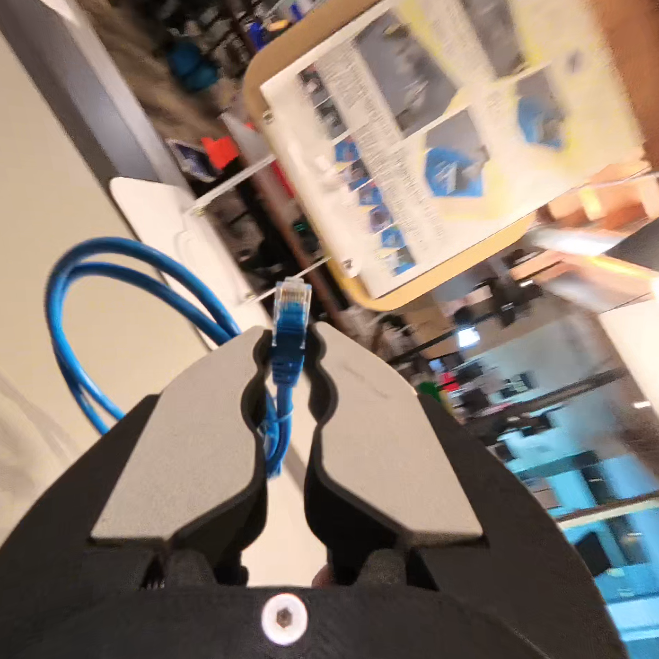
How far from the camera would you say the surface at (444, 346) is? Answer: 218.1 cm
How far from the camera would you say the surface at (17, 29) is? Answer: 37.9 cm
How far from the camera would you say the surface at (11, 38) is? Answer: 36.5 cm
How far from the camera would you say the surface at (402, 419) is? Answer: 8.8 cm
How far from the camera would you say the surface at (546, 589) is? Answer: 5.7 cm
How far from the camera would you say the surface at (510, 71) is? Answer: 47.9 cm
